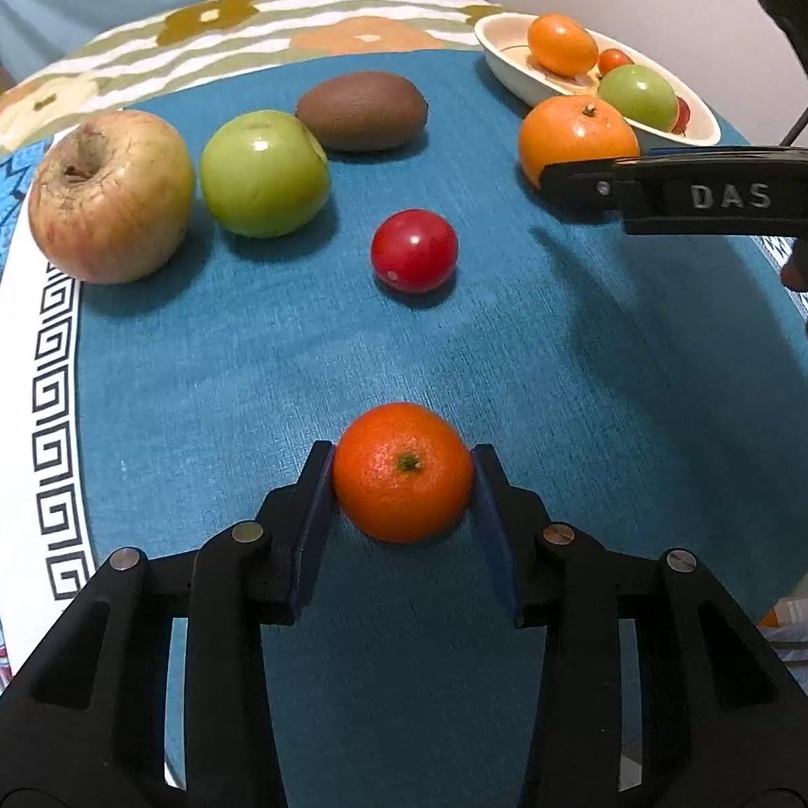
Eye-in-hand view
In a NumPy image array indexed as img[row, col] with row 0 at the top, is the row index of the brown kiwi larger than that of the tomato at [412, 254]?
no
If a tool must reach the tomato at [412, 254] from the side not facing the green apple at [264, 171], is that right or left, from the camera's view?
right
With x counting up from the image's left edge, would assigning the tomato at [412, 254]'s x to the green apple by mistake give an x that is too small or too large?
too large
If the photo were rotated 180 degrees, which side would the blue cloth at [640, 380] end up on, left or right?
left
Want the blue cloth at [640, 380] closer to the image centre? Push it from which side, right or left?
right
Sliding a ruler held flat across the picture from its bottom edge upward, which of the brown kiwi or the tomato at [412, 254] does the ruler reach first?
the tomato
